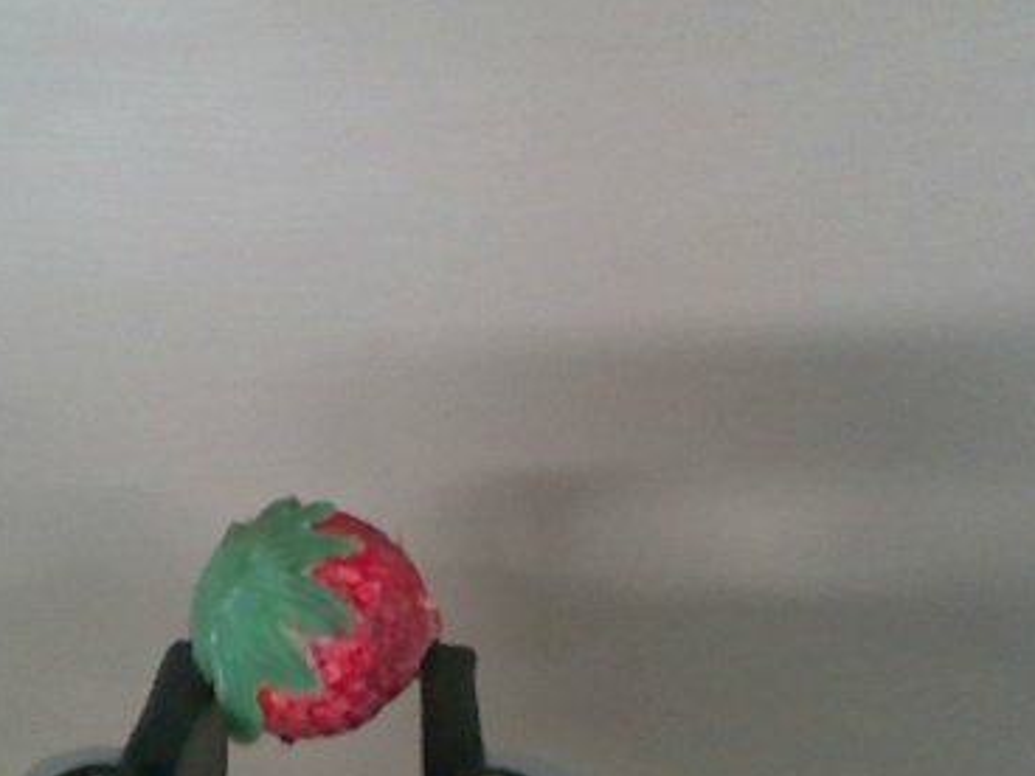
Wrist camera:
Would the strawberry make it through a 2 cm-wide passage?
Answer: No.
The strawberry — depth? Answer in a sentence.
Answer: I'd say 13.8 cm.
